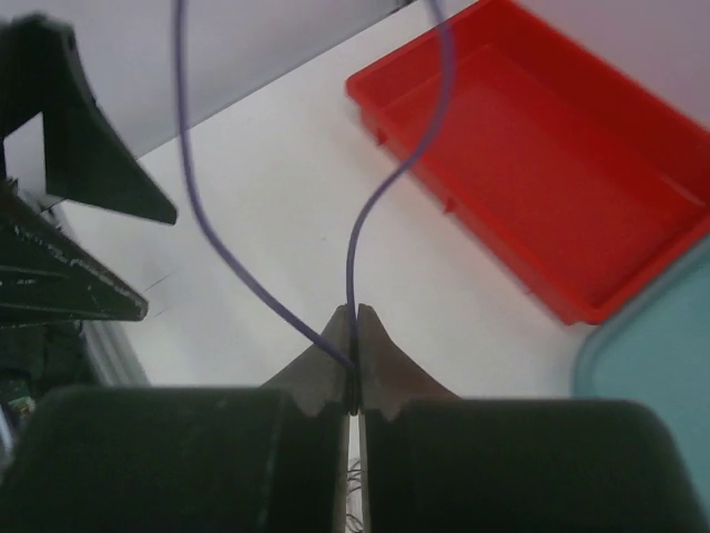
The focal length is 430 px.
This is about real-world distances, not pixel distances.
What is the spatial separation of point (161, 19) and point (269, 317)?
44.4cm

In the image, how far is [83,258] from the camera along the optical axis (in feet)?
0.60

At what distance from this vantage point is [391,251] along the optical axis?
554 millimetres

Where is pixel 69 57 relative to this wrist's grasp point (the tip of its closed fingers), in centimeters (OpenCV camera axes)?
(-14.6, -12.7, 7.0)

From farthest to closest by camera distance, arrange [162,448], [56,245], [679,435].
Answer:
1. [679,435]
2. [56,245]
3. [162,448]

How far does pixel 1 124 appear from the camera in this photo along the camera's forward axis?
0.20 metres

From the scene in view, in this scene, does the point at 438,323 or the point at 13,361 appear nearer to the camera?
the point at 13,361

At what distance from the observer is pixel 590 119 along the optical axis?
0.61 m

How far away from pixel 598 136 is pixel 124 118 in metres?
0.71

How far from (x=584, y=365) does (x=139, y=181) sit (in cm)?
40.0

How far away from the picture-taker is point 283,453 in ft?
0.11

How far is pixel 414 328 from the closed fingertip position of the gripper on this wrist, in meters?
0.37

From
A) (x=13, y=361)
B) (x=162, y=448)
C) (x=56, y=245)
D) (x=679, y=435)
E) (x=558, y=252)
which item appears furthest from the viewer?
(x=558, y=252)

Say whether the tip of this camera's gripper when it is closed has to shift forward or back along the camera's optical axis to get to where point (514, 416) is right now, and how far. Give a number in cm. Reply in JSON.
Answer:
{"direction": "back", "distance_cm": 11.9}

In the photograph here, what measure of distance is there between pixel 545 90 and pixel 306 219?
0.41 metres

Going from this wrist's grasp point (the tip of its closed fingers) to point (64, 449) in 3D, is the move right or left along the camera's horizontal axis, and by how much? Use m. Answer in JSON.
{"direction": "left", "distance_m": 0.019}

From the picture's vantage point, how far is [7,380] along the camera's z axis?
1.305 ft

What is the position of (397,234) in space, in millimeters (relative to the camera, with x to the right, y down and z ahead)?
(57, -45, 563)

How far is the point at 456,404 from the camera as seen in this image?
3.1cm

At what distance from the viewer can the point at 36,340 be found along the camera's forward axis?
1.393 ft

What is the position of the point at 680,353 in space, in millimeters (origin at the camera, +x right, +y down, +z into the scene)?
(367, 96, 473)

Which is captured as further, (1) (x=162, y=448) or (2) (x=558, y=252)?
(2) (x=558, y=252)

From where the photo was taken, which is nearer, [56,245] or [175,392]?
[175,392]

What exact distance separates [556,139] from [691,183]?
176mm

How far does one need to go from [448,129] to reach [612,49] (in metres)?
0.23

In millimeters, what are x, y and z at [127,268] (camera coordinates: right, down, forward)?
(-305, -1, 570)

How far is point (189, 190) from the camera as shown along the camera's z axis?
1.976 ft
